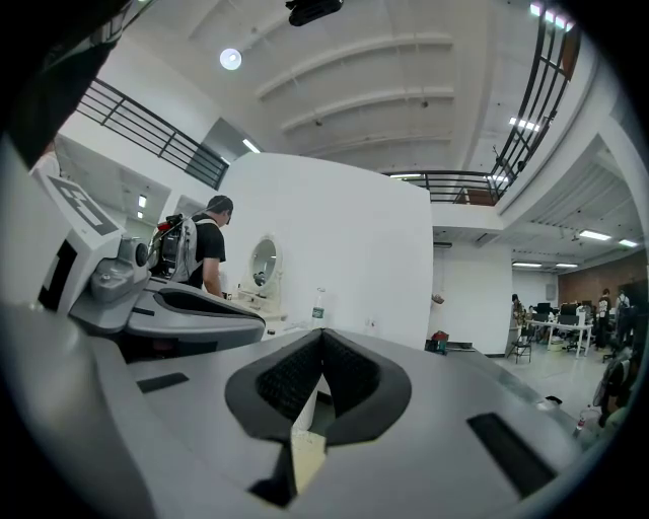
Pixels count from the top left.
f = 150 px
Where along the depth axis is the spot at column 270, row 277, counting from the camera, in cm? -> Approximately 161.6 centimeters.
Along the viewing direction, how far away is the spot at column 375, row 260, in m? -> 1.225 meters, roughly.
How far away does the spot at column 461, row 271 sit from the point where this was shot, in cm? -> It's 286.1 centimeters away.
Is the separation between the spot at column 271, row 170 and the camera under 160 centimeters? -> Nope
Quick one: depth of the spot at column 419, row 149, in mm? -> It's 4104 millimeters away.
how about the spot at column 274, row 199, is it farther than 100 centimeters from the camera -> Yep
